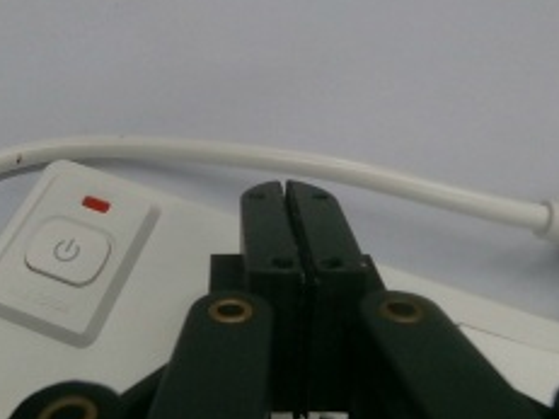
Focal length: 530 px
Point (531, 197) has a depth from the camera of 176 mm.
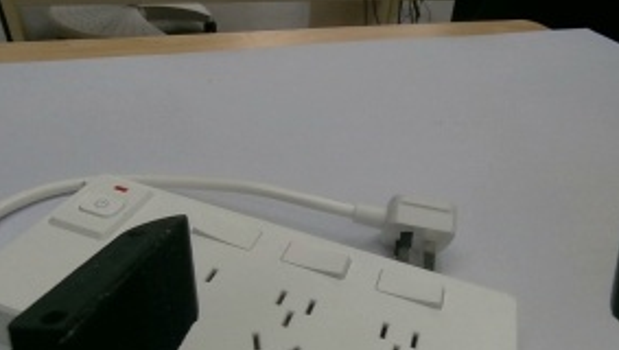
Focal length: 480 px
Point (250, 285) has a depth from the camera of 200 mm.
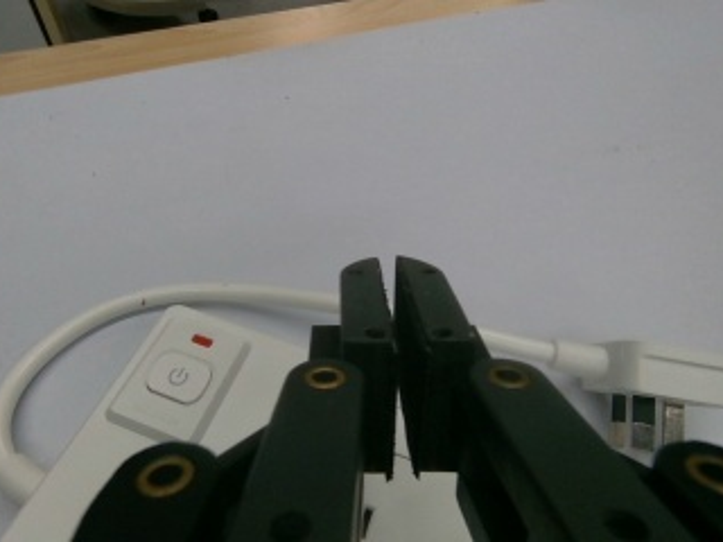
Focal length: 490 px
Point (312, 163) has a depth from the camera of 254 mm.
